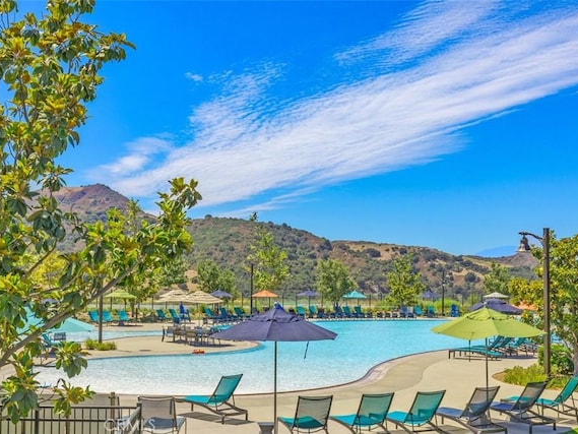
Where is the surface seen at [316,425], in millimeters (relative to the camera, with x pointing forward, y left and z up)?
(9934, -419, -3185)

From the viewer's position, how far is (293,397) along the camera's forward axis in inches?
549

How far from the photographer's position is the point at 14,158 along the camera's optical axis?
560 centimetres

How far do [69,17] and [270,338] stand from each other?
5384 millimetres

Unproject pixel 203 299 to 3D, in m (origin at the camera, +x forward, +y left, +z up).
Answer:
(29.16, 3.84, -3.70)

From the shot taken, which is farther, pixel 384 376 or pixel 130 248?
pixel 384 376

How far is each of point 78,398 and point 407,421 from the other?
6159mm

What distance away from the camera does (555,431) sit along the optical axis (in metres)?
11.0

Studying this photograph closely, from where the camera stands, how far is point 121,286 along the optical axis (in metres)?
5.94

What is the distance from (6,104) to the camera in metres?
5.99

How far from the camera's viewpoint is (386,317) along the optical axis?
42682mm

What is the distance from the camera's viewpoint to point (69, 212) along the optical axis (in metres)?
5.69

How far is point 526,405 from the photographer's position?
11270 millimetres

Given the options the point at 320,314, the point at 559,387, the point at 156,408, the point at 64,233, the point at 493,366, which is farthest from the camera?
the point at 320,314

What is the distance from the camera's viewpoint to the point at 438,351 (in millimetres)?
24158

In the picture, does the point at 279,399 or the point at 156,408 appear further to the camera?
the point at 279,399

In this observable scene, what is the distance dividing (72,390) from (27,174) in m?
1.95

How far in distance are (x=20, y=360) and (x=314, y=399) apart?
5271mm

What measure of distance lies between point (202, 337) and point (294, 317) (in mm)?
16530

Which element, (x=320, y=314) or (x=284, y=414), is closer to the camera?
(x=284, y=414)

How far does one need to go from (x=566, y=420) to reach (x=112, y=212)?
31.6ft

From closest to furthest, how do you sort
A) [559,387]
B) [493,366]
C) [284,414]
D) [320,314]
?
[284,414] → [559,387] → [493,366] → [320,314]

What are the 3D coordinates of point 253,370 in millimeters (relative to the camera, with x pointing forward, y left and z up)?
(19804, 1085, -4681)
